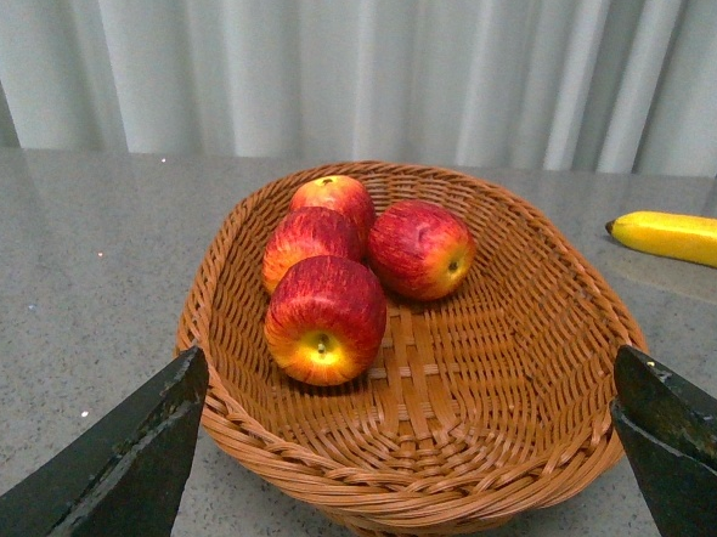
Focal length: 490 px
Projected onto the approach axis, the distance from the fingertips to the red apple near x=309, y=232 comes to 7.7 inches.
Depth-wise, along the approach, the small curved banana lies in front of the fingers by 11.7 inches.
The forward offset of the brown wicker basket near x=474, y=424 from the gripper's fingertips along the tool axis is 3.9 inches.
To center the brown wicker basket on the tool axis, the gripper moves 2.1 inches to the right and 5.4 inches down.
